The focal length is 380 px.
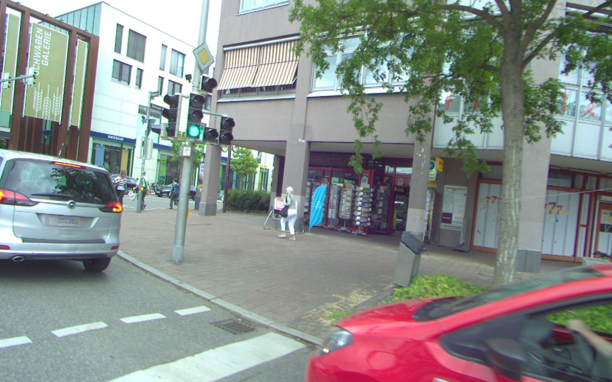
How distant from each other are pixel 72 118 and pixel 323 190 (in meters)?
29.9

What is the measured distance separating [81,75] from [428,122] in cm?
3518

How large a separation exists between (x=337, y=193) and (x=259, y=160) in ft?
147

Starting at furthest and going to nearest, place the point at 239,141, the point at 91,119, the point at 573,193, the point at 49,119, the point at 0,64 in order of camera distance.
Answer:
the point at 91,119
the point at 49,119
the point at 0,64
the point at 239,141
the point at 573,193

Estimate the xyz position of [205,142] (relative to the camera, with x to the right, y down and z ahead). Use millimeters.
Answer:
(-1973, -907, 7446)

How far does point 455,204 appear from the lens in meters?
14.3

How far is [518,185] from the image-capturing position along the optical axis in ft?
17.4

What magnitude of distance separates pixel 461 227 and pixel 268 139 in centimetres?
797

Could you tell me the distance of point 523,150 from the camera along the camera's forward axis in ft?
17.6

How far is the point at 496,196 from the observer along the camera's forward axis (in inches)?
543

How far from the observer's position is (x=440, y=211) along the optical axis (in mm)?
14532

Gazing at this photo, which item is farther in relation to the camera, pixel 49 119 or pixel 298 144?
pixel 49 119

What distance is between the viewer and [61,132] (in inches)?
1301

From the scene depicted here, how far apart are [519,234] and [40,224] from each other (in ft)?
20.6

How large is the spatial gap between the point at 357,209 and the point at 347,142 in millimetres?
2989

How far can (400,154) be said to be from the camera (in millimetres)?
15054

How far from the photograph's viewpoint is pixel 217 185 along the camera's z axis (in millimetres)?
16991

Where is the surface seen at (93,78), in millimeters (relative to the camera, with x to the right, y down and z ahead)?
(-19470, -9911, 34612)

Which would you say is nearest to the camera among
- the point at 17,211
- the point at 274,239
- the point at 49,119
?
the point at 17,211

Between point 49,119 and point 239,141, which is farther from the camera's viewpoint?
point 49,119

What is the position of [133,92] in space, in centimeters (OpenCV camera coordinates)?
(-1845, -1008, 4048)

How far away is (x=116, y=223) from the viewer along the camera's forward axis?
554 cm

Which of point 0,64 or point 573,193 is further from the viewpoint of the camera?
point 0,64
